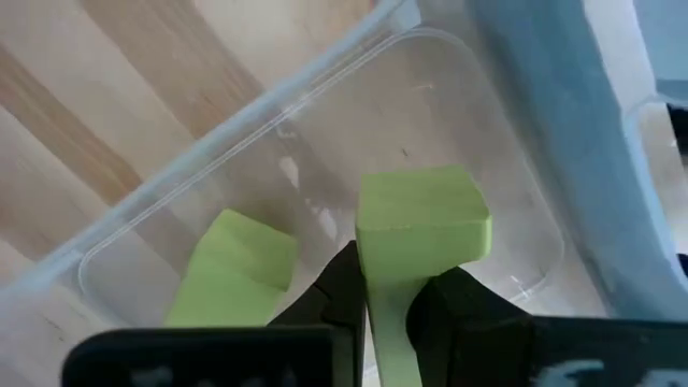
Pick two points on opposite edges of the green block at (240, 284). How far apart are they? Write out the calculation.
Physical span ~ 2.8 cm
Endpoints: (189, 264), (279, 300)
Span in pixels = sqrt((279 - 189)**2 + (300 - 264)**2) = 97 px
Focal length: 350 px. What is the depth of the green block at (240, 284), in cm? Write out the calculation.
Depth = focal length * physical span / span in pixels = 350 * 2.8 / 97 = 10.1 cm
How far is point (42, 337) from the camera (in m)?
0.16
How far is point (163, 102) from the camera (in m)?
0.12
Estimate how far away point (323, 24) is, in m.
0.11
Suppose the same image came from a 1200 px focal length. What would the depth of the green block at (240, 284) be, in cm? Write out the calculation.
Depth = focal length * physical span / span in pixels = 1200 * 2.8 / 97 = 34.6 cm
